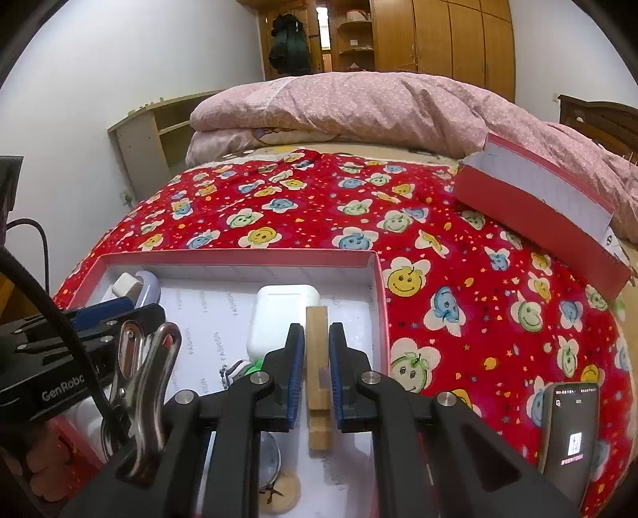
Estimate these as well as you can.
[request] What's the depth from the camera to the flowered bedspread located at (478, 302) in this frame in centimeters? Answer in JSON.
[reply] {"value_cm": 15.9}
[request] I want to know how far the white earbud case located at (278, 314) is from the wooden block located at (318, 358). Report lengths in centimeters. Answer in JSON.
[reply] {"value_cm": 4.3}
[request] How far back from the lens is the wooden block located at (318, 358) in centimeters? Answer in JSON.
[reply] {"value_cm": 10.9}
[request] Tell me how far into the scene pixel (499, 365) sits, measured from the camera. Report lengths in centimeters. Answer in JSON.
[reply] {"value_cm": 11.9}
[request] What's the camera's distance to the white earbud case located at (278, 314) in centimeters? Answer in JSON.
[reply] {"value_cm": 14.1}
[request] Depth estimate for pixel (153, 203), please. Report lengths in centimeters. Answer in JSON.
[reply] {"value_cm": 37.4}
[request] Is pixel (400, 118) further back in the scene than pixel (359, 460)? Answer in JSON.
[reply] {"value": true}
